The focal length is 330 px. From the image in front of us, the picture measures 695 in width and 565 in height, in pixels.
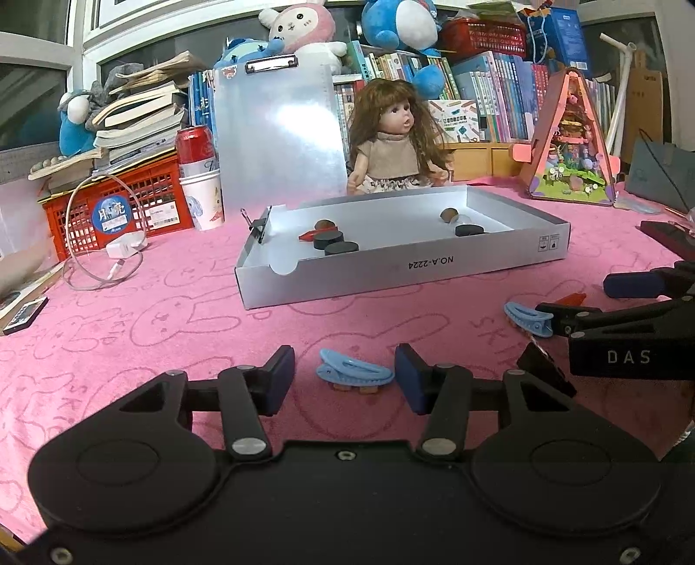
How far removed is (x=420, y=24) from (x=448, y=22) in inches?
4.26

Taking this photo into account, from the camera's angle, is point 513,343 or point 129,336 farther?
point 129,336

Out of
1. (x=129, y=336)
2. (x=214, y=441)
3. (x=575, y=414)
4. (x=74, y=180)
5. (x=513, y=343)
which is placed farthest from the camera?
(x=74, y=180)

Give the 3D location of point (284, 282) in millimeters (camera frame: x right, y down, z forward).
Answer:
(-46, 6, 239)

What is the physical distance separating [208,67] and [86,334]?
0.569 metres

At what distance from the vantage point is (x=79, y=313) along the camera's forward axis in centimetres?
26.8

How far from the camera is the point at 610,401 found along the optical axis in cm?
11.5

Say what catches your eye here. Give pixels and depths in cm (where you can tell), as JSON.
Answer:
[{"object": "blue hair clip", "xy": [354, 373], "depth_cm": 15.8}, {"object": "clear clipboard", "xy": [278, 135]}, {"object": "black binder clip", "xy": [545, 367], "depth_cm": 13.3}, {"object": "shallow white box", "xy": [404, 270], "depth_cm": 24.7}, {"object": "red crate", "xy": [121, 209], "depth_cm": 53.7}]

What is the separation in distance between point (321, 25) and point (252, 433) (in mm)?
779

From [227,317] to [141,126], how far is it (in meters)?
0.494

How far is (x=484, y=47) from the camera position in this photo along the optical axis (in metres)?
0.589

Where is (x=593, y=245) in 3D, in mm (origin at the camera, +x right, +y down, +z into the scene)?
(285, -32, 292)

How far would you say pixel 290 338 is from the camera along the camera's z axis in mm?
207

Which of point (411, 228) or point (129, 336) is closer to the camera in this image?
point (129, 336)

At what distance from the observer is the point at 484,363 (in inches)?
6.44

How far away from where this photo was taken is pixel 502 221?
377 mm

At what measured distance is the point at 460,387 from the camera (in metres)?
0.084

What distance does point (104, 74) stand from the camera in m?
0.603
